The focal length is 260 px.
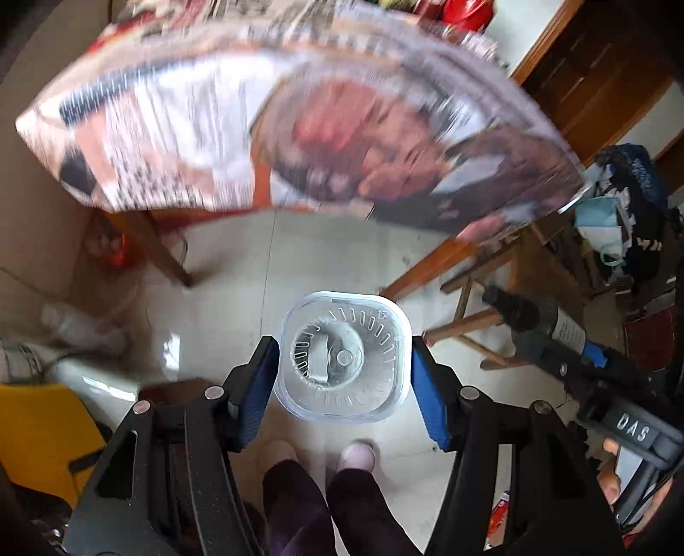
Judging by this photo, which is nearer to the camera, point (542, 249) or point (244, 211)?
point (542, 249)

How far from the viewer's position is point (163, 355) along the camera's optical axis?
0.638 m

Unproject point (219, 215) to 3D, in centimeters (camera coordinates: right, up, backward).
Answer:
(-41.7, 20.5, -81.4)

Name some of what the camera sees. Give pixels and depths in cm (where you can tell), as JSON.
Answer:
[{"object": "plastic bottle", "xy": [81, 329]}, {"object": "clear square plastic cup", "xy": [342, 355]}, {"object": "printed newspaper-like cloth", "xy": [299, 128], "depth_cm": 20.4}]

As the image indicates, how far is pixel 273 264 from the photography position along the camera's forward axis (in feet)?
2.731

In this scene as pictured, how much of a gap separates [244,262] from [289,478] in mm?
653

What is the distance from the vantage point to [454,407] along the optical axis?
6.8cm

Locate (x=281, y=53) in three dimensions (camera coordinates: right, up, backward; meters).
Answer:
(-0.047, 0.174, -0.147)

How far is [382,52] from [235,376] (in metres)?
0.283

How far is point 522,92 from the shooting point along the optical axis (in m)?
0.308

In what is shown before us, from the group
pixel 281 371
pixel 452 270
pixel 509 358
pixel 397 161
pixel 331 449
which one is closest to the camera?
pixel 281 371

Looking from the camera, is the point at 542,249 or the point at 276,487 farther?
the point at 542,249

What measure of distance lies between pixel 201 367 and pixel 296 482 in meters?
0.422

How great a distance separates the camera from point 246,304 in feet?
2.516

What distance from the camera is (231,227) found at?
0.837 meters

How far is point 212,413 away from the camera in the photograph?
0.204 ft

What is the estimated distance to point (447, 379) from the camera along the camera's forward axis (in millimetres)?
82

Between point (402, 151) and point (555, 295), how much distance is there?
0.608m
